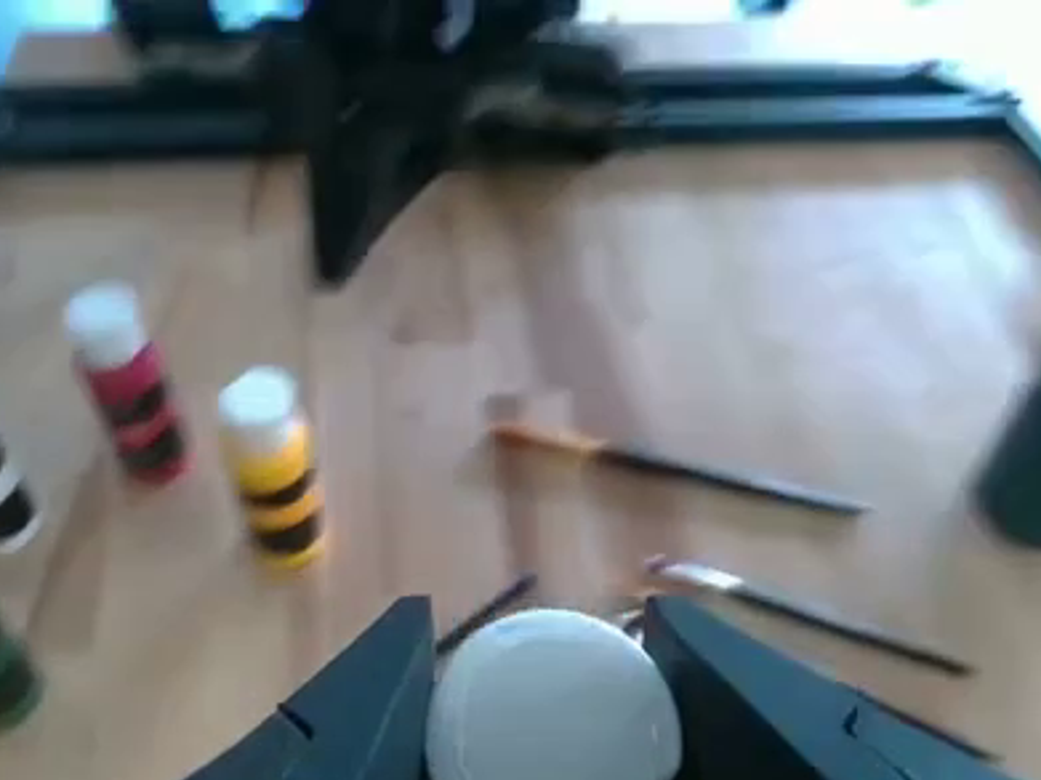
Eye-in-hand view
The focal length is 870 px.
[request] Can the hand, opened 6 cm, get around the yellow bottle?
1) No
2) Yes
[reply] 2
